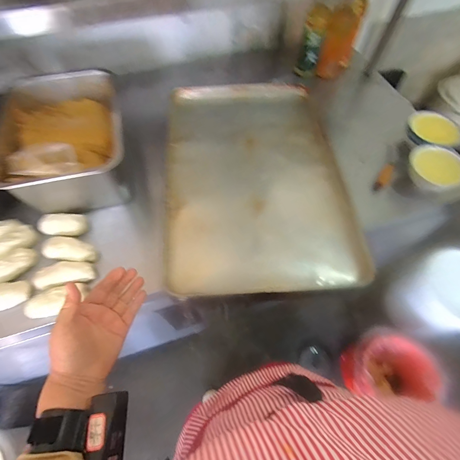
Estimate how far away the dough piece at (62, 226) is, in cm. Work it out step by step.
Endpoints: (37, 223), (87, 225)
True size ≈ 11.8 cm
Size in the image = √((87 - 37)² + (225 - 223)²) = 50 px
Focal length ≈ 270 px
Depth = focal length × true size / size in the image = 270 × 11.8 / 50 = 63.7 cm
